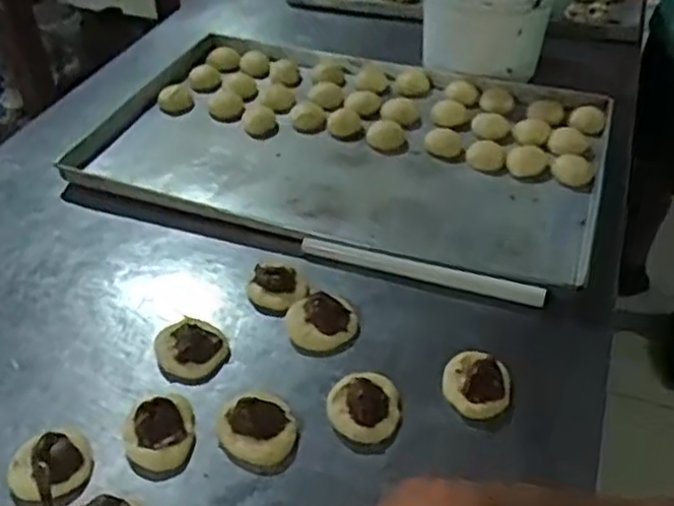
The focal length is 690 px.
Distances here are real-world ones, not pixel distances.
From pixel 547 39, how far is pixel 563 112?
221 mm

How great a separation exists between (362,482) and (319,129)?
1.906ft

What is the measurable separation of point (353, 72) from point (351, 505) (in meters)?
0.792

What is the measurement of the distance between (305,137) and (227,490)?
0.570m

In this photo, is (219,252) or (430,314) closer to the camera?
(430,314)

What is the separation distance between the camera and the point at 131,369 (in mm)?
733

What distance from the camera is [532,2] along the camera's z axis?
100.8cm

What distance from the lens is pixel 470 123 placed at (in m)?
1.046

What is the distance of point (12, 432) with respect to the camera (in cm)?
67.8

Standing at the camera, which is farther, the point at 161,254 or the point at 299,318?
the point at 161,254

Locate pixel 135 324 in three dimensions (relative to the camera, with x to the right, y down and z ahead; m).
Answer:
(-0.225, 0.080, 0.777)

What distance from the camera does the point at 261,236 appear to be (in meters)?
0.883

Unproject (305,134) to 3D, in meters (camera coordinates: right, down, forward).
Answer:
(-0.048, -0.178, 1.048)

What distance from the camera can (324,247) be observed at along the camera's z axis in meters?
0.846

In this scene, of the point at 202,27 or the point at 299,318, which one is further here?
the point at 202,27

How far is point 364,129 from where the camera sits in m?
1.053

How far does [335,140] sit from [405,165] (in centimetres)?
12.8

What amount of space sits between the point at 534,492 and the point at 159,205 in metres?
0.776

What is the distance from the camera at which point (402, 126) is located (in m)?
1.053

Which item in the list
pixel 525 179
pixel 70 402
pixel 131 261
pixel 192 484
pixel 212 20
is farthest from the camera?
pixel 212 20

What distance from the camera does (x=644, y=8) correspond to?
4.433ft

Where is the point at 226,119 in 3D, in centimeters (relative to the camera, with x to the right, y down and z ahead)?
(-17.3, -21.0, 109.2)

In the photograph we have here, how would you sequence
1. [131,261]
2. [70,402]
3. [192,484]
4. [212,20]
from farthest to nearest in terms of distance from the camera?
[212,20]
[131,261]
[70,402]
[192,484]
